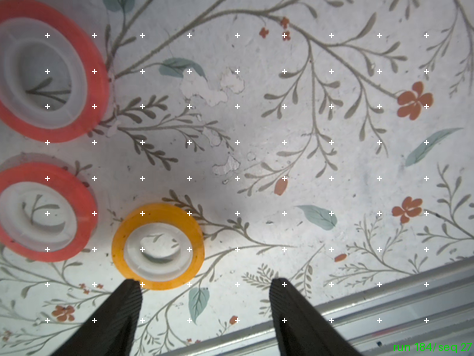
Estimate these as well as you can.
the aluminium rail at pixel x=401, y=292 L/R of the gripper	right
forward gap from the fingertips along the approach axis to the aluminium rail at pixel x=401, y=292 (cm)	4
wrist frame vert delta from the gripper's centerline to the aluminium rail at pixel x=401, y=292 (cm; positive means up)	-5
